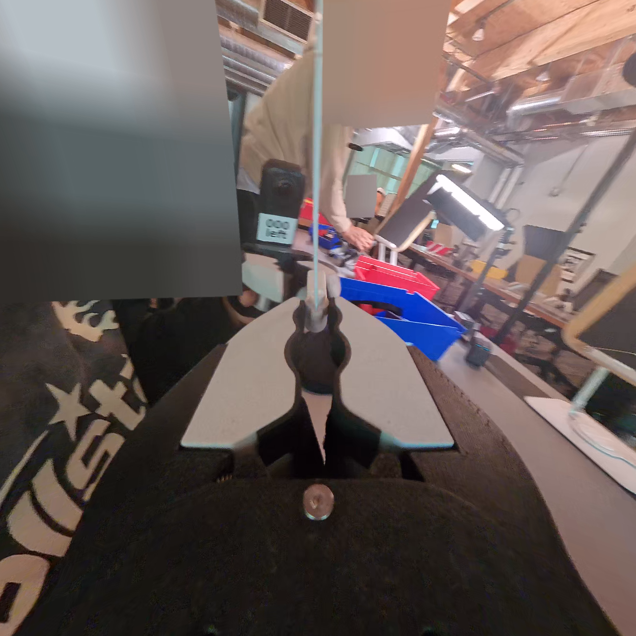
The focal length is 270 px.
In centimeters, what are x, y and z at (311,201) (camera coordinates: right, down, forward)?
(-5.7, -97.9, 223.7)

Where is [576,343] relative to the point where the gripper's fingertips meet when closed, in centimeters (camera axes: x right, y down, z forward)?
(57.0, 6.3, 44.4)

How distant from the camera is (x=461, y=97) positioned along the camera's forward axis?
4.465 m

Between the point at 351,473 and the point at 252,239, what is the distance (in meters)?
0.297

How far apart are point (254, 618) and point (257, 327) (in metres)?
0.078

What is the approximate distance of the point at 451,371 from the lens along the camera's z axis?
0.642 meters

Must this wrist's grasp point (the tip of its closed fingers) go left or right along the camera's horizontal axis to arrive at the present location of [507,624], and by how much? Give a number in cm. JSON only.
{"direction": "right", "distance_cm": 2.7}

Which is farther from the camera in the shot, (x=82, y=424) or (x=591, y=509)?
(x=591, y=509)

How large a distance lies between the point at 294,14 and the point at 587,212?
4154 mm

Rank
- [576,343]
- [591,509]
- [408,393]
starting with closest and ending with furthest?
[408,393], [591,509], [576,343]

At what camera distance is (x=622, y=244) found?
368.5 centimetres

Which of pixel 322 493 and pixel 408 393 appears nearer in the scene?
pixel 322 493

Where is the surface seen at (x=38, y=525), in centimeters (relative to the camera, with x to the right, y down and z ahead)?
(-20.8, 15.5, 19.9)

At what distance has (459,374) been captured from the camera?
2.095 ft

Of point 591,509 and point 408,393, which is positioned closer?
point 408,393

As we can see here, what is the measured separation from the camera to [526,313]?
6.406ft

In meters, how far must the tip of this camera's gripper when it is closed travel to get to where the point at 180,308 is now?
0.288

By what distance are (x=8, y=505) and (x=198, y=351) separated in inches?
8.31

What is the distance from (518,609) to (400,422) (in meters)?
0.035

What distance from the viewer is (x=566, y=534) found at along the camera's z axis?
34.5 cm

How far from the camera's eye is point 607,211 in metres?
3.871

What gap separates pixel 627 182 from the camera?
3.722 m

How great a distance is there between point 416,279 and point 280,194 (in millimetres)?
1038

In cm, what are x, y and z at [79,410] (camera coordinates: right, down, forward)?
(-22.5, 8.8, 25.3)

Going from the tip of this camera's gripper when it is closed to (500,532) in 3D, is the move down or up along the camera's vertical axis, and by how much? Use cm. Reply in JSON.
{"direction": "down", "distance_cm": 4.6}

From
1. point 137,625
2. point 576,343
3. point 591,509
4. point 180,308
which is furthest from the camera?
point 576,343

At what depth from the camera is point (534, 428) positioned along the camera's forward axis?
53.4cm
